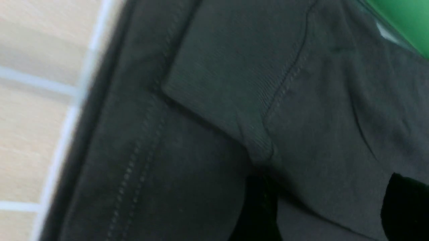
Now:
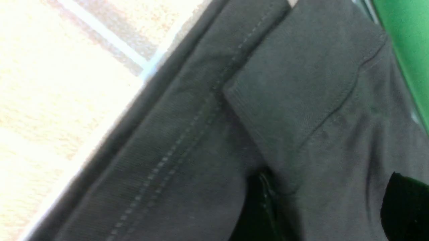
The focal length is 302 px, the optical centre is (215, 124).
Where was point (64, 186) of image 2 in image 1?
[39, 226]
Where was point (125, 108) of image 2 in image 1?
[70, 138]
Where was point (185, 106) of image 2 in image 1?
[130, 116]
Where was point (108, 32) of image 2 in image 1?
[23, 75]
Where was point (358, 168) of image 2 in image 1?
[341, 110]
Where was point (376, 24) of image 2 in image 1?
out of view
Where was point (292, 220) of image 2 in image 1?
[284, 181]
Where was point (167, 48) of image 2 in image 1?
[90, 68]
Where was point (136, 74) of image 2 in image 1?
[67, 102]
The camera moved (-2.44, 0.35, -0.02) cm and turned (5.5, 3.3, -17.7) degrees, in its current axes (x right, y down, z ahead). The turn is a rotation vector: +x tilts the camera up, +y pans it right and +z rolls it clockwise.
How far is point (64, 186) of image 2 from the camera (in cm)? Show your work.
Same point in image 1: (39, 226)
Lens distortion: small
Without the rotation = (39, 226) rotated by (-5.5, -3.3, 17.7) degrees = (-20, 197)
Parallax in x = -20 − 64 = -84 px
Pixels from centre = -20 − 215 = -235 px
Depth = (focal length × move right − pixels from centre × move ahead) ÷ parallax = (302 × (-2.44) − (-235) × (-0.02)) ÷ (-84) = (-736.88 − 4.7) ÷ (-84) = -741.58 ÷ (-84) = 8.8 cm
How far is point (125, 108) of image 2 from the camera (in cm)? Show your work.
Same point in image 1: (70, 138)
Lens distortion: small
Without the rotation = (70, 138) rotated by (-5.5, -3.3, 17.7) degrees = (46, 119)
Parallax in x = 46 − 125 = -79 px
Pixels from centre = 46 − 215 = -169 px
Depth = (focal length × move right − pixels from centre × move ahead) ÷ parallax = (302 × (-2.44) − (-169) × (-0.02)) ÷ (-79) = (-736.88 − 3.38) ÷ (-79) = -740.26 ÷ (-79) = 9.4 cm
